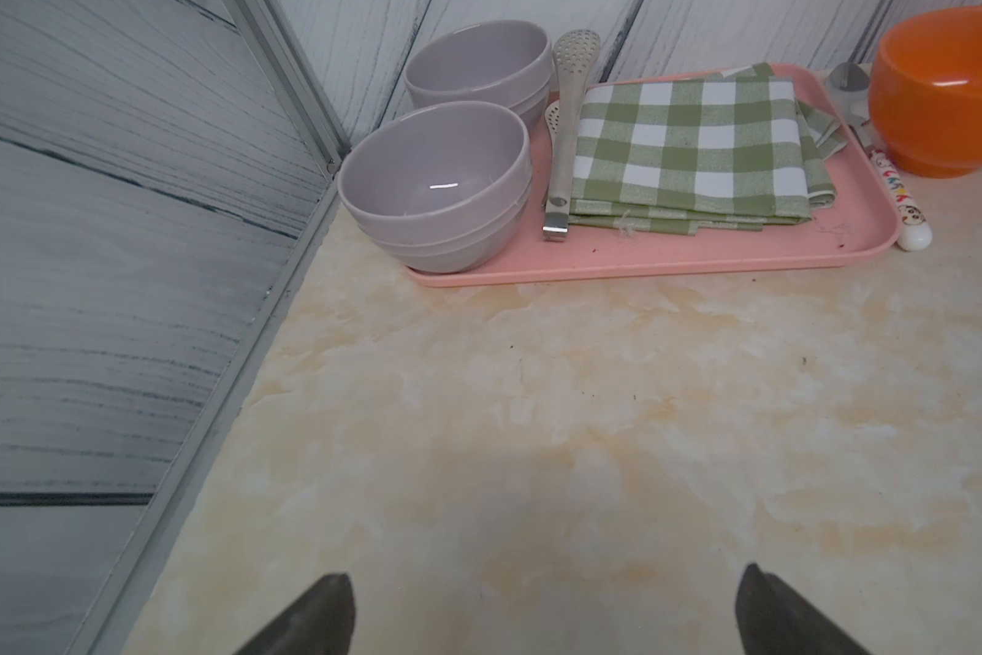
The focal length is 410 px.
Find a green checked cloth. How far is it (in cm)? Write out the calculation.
Pixel: (691, 141)
Endpoints: (575, 157), (831, 142)
Apparent size = √((831 - 575)² + (157 - 142)²) = 256 px
Real size ≈ 17.4 cm
Distance = focal length · real size / apparent size = 410 · 17.4 / 256 = 27.9 cm
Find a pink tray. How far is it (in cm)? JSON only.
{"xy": [664, 259], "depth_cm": 24.7}
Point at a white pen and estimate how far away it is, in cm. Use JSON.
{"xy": [905, 210], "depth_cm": 23.8}
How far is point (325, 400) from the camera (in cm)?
23.7
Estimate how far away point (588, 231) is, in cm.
27.2
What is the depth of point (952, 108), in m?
0.222
